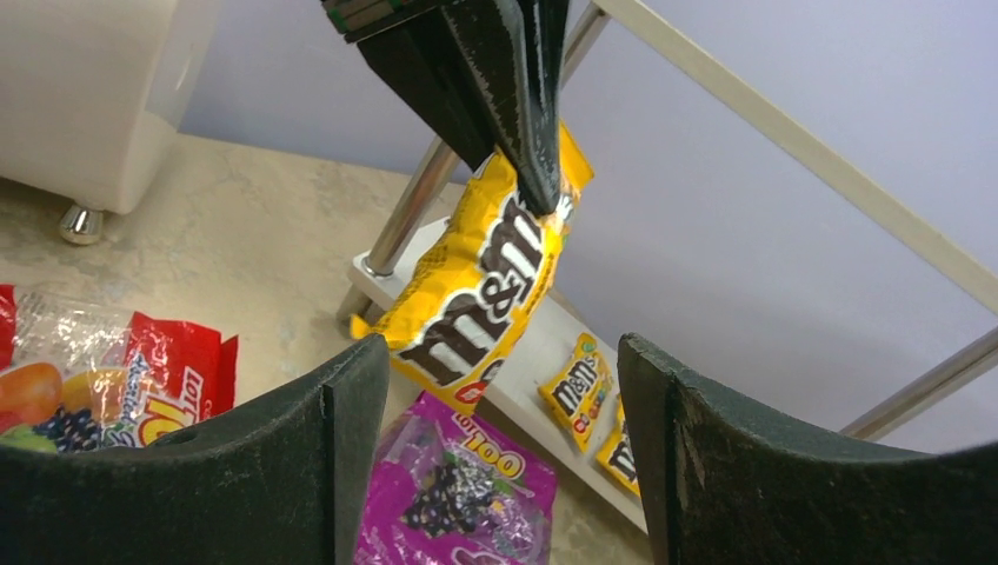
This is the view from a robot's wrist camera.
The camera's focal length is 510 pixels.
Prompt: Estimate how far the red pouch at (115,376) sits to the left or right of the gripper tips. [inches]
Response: 7.3 left

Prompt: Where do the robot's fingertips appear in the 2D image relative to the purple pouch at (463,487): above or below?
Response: above

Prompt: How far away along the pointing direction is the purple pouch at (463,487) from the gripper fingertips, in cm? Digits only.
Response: 3.3

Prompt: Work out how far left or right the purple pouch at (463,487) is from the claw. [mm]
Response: 30 left

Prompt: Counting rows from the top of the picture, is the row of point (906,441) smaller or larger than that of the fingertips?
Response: larger

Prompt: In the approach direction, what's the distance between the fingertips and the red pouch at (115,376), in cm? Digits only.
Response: 3.7

